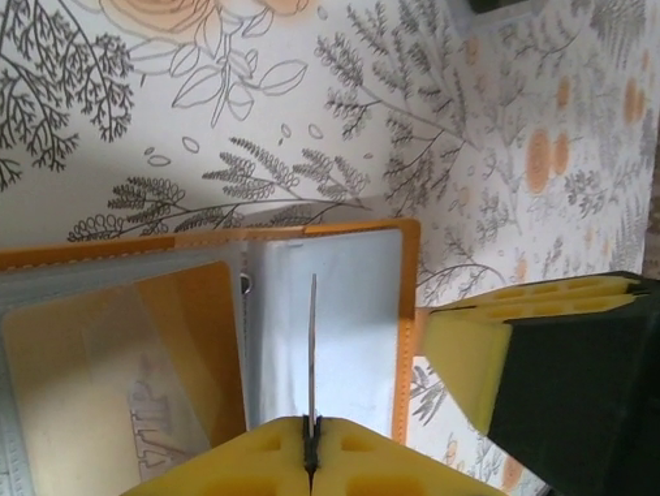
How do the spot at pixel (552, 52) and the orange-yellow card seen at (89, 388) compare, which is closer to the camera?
the orange-yellow card seen at (89, 388)
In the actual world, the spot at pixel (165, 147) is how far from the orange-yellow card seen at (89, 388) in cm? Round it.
approximately 6 centimeters
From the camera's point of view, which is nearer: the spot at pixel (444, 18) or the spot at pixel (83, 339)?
the spot at pixel (83, 339)
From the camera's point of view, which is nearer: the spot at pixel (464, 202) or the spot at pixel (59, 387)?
the spot at pixel (59, 387)
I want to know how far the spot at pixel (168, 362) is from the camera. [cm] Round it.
approximately 12 centimeters
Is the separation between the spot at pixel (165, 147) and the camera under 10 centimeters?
nope
